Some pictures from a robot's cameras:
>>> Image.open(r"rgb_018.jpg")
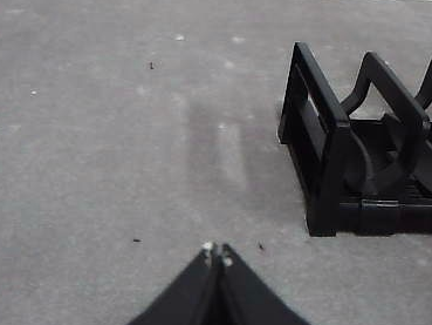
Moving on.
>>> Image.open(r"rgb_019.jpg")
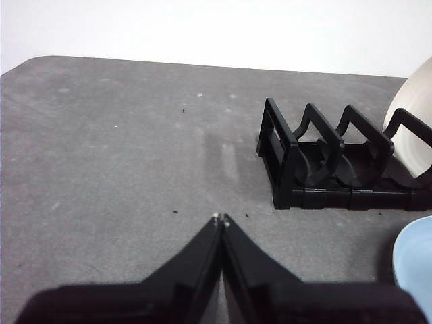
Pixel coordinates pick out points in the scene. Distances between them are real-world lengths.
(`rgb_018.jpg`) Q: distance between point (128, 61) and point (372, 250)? 303 millimetres.
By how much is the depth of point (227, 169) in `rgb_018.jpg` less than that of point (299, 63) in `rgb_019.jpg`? 398 millimetres.
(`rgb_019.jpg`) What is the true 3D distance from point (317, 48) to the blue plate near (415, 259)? 606 millimetres.
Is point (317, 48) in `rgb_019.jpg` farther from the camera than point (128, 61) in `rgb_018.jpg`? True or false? True.
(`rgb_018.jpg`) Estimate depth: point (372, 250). 318 millimetres.
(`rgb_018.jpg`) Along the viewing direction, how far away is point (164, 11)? 642 millimetres.
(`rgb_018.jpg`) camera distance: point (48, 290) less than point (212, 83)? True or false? True.
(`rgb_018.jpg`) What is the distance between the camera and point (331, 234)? 324 millimetres.
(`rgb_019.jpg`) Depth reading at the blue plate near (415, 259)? 276 millimetres.
